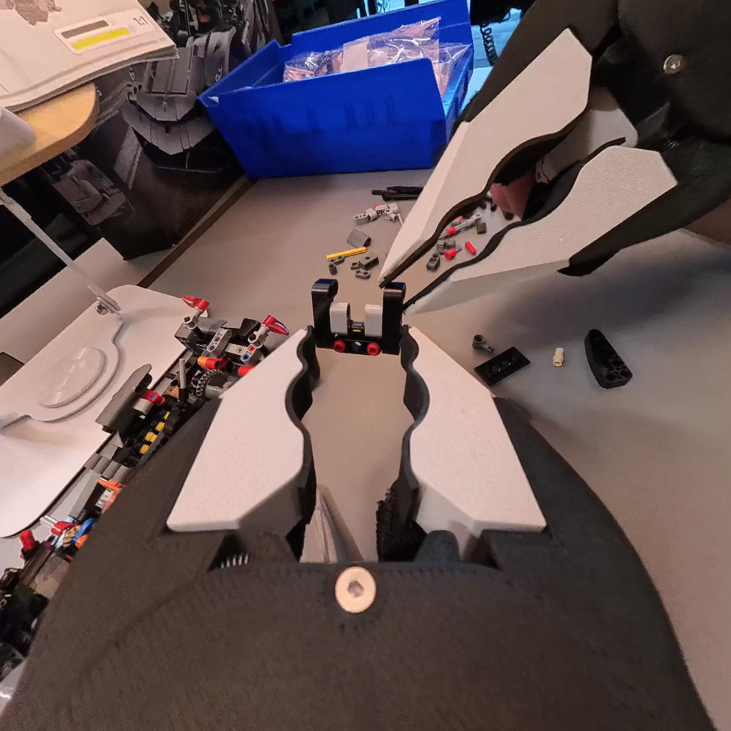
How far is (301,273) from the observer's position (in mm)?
321

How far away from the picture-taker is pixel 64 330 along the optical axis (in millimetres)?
340

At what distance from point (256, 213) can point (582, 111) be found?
376 millimetres

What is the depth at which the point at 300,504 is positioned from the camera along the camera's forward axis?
0.073 metres

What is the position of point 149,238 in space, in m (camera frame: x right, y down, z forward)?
(-0.261, -0.153, 0.387)

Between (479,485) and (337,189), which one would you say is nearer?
(479,485)

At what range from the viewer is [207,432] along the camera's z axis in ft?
0.264

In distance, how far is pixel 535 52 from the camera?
0.112m

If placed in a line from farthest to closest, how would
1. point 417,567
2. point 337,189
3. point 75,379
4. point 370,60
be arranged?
point 370,60 → point 337,189 → point 75,379 → point 417,567

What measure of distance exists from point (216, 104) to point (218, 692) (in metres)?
0.515

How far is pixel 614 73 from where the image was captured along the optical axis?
0.116 m

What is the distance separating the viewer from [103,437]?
0.250 metres

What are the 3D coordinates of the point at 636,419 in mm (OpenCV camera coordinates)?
(153, 31, 188)

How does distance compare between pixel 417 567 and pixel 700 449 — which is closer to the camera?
pixel 417 567

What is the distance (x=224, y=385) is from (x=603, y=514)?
222 millimetres

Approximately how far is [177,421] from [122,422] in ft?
0.135

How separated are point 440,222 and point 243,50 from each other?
0.524 meters

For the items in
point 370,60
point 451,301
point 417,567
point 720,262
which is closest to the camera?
point 417,567

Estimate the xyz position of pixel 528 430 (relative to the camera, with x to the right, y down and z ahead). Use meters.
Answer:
(0.041, 0.016, 0.084)

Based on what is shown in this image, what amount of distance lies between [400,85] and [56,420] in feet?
1.421

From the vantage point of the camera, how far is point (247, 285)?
0.327 metres

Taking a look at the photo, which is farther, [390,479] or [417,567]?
[390,479]

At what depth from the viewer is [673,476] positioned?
0.557 feet
